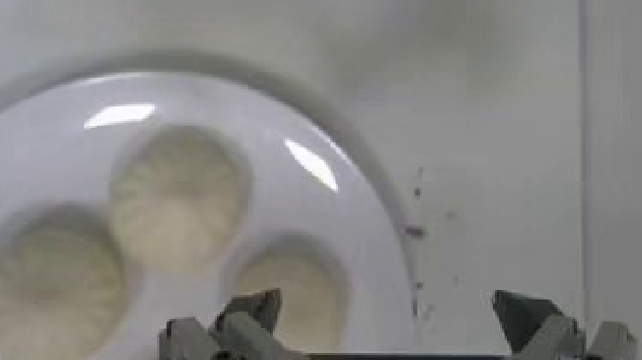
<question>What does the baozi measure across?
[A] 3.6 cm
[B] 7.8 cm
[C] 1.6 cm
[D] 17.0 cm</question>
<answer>B</answer>
